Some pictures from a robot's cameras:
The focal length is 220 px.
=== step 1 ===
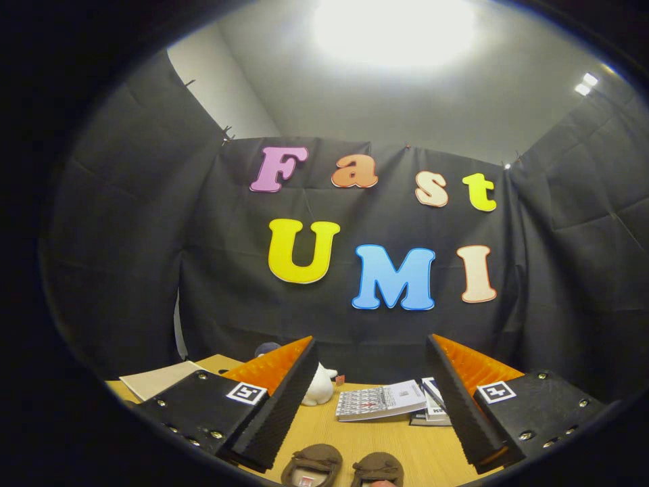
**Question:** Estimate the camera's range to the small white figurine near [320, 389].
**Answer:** 49.0cm

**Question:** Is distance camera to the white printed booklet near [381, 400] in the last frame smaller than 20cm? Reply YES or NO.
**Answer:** NO

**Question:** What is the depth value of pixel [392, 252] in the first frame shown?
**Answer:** 82.0cm

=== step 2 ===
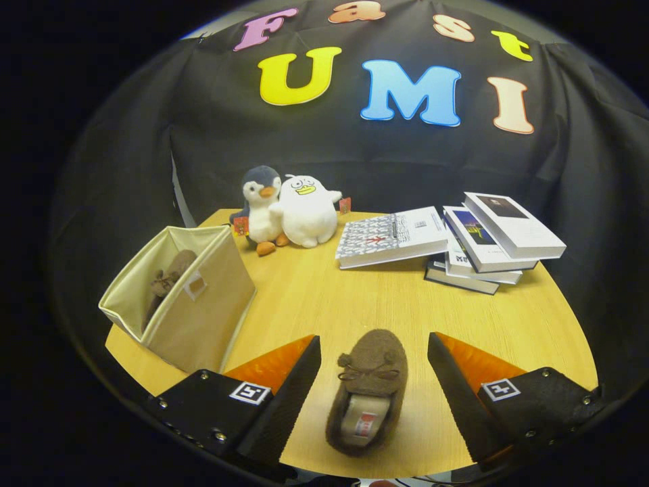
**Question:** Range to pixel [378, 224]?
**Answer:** 51.1cm

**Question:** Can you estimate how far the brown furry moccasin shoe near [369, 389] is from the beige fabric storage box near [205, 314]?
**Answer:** 26.1cm

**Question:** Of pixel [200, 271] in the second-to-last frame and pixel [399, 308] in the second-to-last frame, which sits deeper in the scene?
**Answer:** pixel [200, 271] in the second-to-last frame

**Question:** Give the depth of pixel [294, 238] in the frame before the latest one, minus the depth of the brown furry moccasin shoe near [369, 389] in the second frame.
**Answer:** 67.2cm

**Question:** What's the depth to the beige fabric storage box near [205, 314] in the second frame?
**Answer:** 28.1cm

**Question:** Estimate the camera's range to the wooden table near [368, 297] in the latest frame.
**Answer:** 39.6cm

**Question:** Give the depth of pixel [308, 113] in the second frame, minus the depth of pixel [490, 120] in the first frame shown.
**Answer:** -44.8cm

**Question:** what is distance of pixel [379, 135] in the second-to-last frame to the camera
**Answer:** 160.6cm

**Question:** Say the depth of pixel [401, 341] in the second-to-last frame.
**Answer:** 72.0cm

